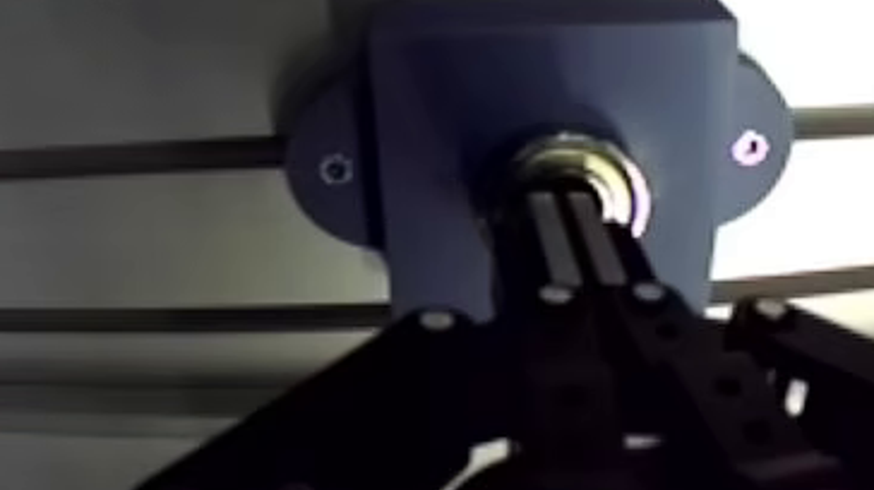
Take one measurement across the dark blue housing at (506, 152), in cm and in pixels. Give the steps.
Physical size ≈ 11.9 cm
Edge pixels: (283, 165), (794, 136)
Size in the image = √((794 - 283)² + (165 - 136)²) = 512 px
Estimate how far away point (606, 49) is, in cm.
17.9
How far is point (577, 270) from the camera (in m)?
0.147
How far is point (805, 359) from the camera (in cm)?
11.9
